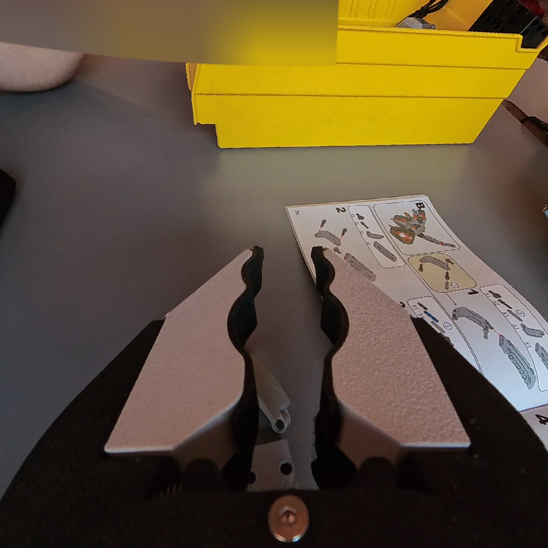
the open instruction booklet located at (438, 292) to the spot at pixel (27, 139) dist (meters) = 0.344
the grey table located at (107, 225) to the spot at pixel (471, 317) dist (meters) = 0.244
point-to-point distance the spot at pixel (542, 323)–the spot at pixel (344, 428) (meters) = 0.190
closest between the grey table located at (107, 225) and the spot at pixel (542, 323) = spot at pixel (542, 323)
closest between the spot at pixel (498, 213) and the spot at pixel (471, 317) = spot at pixel (471, 317)
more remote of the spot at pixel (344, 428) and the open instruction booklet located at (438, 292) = open instruction booklet located at (438, 292)
